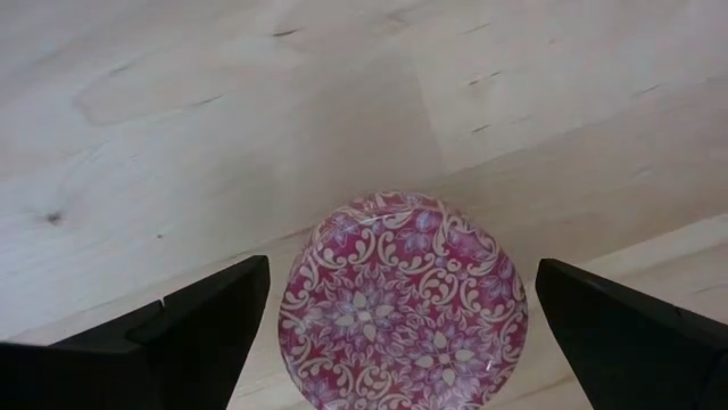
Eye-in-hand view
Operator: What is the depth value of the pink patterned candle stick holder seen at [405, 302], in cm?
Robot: 8.5cm
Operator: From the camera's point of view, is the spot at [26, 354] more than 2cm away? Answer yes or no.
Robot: yes
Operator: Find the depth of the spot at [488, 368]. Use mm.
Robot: 88mm
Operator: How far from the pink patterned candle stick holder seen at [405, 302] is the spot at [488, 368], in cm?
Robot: 2.7cm
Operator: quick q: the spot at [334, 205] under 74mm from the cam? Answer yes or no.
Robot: no
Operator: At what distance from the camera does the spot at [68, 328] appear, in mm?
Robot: 122mm
